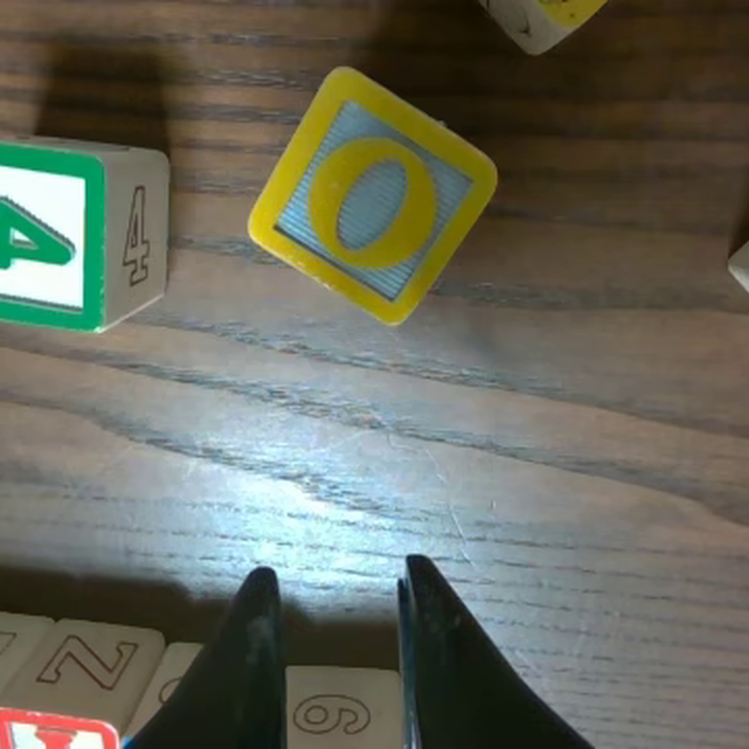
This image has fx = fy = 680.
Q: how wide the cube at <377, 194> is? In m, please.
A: Roughly 0.030 m.
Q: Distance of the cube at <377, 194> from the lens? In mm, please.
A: Roughly 102 mm.
